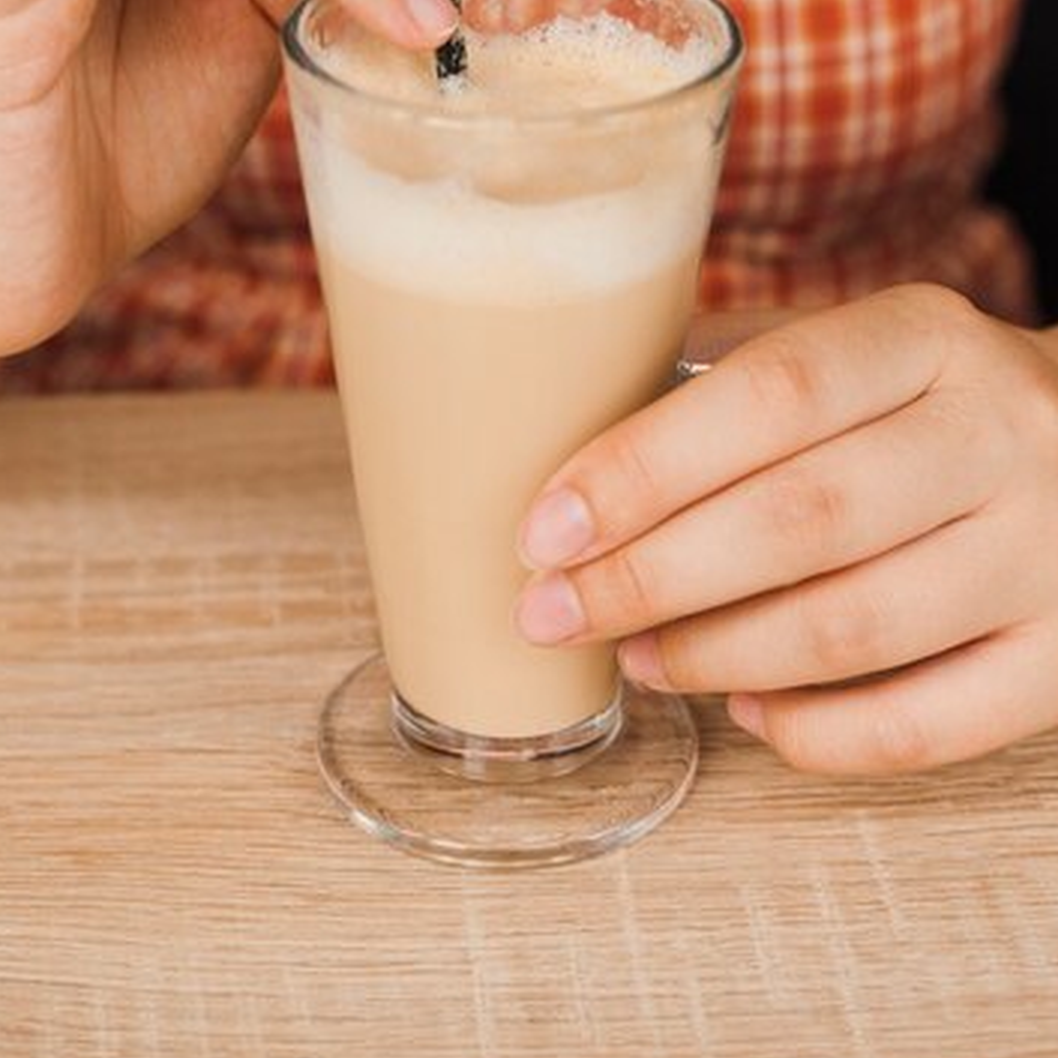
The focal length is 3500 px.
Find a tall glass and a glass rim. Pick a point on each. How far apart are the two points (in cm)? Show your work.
Tall glass: at (502, 382), depth ≈ 61.4 cm
Glass rim: at (534, 118), depth ≈ 58.5 cm
Gap across the image ≈ 4.6 cm
Depth gap = 61.4 − 58.5 = 2.9 cm
Straight-line distance = √(gap across the image² + depth gap²) = √(4.6² + 2.9²) = 5.4 cm
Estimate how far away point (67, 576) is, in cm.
70.7
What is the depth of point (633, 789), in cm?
64.5
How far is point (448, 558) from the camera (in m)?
0.641
